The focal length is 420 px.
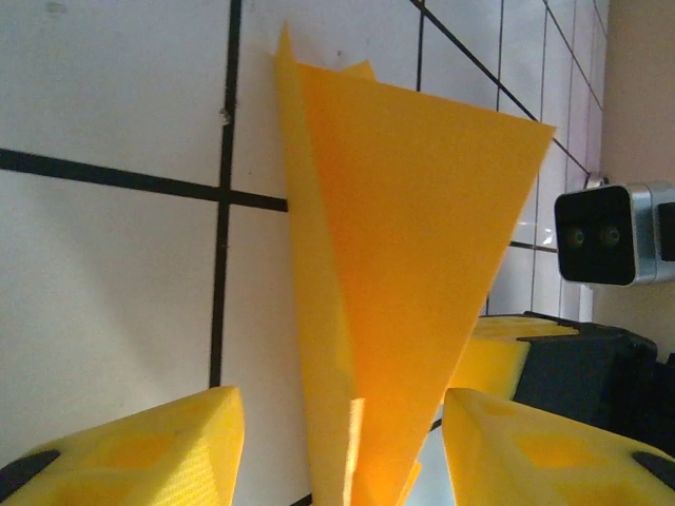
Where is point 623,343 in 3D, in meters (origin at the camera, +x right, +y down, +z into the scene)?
(0.102, 0.031, 0.146)

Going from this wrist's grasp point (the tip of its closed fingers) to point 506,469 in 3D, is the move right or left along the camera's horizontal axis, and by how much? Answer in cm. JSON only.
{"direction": "right", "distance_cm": 2.4}

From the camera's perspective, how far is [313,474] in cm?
14.3

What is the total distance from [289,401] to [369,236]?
2.38 inches

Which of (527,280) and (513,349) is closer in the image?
(513,349)

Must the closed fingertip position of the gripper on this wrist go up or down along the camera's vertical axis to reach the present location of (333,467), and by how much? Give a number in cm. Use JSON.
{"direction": "down", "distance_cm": 3.2}

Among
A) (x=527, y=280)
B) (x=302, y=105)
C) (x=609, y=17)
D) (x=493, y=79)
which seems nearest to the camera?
(x=302, y=105)

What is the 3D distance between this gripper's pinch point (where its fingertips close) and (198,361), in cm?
4.1

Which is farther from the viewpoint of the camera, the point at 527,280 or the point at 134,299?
the point at 527,280

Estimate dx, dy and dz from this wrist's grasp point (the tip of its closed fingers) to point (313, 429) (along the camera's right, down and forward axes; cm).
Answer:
(-0.9, 2.3, 4.4)

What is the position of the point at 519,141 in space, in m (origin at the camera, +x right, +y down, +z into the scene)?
(0.051, -0.032, 0.116)

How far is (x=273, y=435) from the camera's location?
0.131 m

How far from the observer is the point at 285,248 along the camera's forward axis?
13.1cm

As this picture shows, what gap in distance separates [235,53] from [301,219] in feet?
0.163

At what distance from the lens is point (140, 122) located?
95 mm

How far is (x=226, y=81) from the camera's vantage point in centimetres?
11.2

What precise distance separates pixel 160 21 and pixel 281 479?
135 mm

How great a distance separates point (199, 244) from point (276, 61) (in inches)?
2.38

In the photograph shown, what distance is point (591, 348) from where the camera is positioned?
0.141m

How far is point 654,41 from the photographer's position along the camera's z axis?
21.84 inches

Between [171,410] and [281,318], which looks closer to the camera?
[171,410]

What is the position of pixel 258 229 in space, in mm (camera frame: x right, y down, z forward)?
(-23, -8, 123)

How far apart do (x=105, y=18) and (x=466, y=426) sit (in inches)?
4.42

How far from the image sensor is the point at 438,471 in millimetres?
222

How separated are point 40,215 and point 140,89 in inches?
1.41

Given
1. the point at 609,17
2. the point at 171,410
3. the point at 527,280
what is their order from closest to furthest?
1. the point at 171,410
2. the point at 527,280
3. the point at 609,17

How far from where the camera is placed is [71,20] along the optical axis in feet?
0.275
